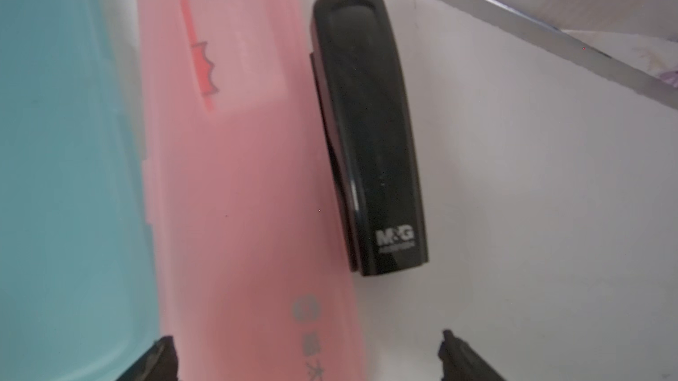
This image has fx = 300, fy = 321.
- Distance of the blue pencil case seen at (26, 149) from the lens? Say it as you would aloud.
- Thirteen centimetres
- Distance of the black stapler seen at (370, 125) from the lens? Say it as you would aloud.
- Eleven centimetres
- Distance of the pink pencil case seen at (245, 194) from the lens? Say it as you would aloud.
- Thirteen centimetres
- Camera view: the blue pencil case seen at (26, 149) left or right of the gripper?
- Left
- left or right for the pink pencil case seen at (245, 194)
- Left
- Test item: indicate whether the black stapler seen at (370, 125) is located left or right of the gripper.
- Right
